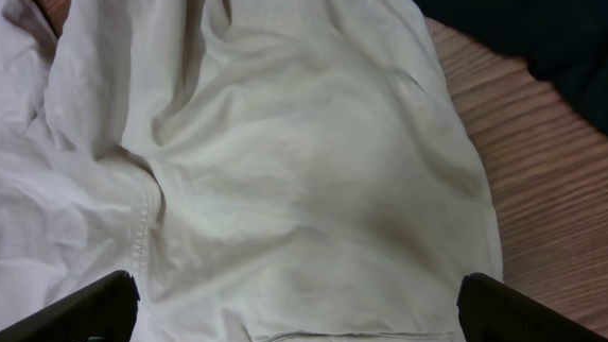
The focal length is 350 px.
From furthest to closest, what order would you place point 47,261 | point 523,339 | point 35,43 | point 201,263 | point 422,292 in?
point 47,261 → point 35,43 → point 201,263 → point 422,292 → point 523,339

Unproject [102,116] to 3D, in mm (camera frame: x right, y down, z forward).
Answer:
(-161, -43, 268)

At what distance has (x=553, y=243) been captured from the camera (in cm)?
22.3

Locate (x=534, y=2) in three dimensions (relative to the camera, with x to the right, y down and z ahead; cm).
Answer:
(13.5, -9.9, 20.1)

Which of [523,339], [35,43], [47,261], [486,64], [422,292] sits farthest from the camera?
[47,261]

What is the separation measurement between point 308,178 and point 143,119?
139 mm

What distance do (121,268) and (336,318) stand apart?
192 millimetres

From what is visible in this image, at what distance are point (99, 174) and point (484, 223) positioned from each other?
0.990 feet

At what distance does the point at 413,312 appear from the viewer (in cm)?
24.3

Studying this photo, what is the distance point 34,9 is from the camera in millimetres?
299

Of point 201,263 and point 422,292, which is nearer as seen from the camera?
point 422,292

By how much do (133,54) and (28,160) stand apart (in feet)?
0.53

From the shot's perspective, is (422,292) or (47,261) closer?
(422,292)

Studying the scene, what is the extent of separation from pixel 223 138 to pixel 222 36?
7.8cm

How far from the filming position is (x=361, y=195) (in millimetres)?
246

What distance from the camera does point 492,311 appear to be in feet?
0.27

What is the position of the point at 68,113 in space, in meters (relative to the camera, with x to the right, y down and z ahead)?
(-0.185, -0.045, 0.263)

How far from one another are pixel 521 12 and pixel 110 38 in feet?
0.92

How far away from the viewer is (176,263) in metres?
0.29

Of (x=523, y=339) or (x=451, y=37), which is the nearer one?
(x=523, y=339)

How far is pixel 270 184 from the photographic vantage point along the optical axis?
26.0 centimetres

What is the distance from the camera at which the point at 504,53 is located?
21.4cm

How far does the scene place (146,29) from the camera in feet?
0.83
